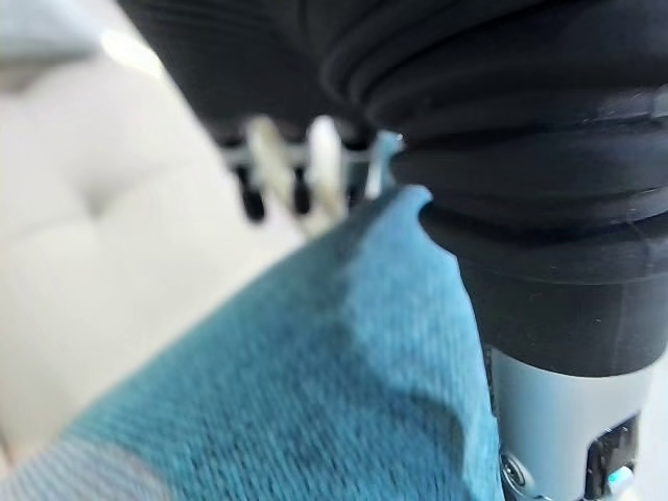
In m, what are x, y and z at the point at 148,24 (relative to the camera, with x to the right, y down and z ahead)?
(-0.043, -0.054, 0.073)

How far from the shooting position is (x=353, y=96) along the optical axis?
0.07m

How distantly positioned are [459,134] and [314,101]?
0.168 feet

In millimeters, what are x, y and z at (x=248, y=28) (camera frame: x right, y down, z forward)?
(-20, -53, 72)

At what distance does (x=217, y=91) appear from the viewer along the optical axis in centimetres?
9.1

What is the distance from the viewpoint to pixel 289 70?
8.4 centimetres

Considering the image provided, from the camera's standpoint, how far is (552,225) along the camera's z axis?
60 mm

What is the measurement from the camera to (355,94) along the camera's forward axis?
71 mm

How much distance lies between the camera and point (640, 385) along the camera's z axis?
0.08 meters

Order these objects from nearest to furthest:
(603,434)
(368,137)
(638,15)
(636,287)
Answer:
(638,15), (636,287), (603,434), (368,137)

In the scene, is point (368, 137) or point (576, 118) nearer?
point (576, 118)

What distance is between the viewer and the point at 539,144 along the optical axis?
0.05 m

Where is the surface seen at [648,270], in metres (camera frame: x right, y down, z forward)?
(0.053, 0.000, 0.057)

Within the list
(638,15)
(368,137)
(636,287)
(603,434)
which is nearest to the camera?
(638,15)

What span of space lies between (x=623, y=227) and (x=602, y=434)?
0.07 metres

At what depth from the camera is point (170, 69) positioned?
0.282 ft

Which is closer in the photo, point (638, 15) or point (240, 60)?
point (638, 15)

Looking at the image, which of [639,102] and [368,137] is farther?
[368,137]

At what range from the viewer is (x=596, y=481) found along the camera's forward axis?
0.10 meters

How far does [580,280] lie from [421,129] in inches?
1.61

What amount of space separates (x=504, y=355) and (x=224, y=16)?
102 mm

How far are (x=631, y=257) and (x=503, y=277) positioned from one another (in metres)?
0.02
